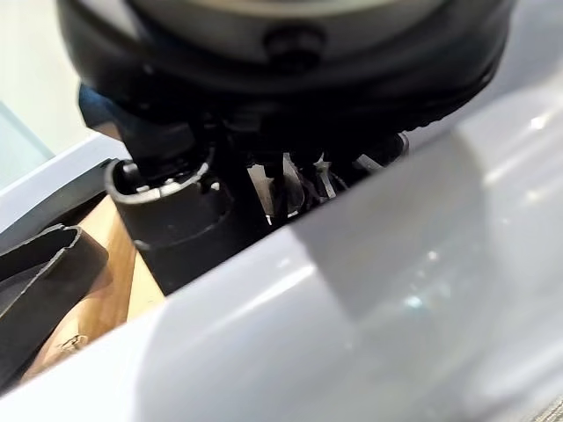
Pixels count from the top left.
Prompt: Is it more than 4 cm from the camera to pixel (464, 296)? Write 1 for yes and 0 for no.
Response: 1

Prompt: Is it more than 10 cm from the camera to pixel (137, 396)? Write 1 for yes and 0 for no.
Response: 0

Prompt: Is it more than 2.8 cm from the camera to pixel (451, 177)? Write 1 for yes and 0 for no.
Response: 1

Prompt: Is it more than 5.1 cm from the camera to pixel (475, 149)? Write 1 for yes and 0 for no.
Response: 1

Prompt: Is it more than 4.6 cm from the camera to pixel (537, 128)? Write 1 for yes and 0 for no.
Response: 1

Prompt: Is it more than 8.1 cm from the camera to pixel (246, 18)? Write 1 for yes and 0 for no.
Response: 0

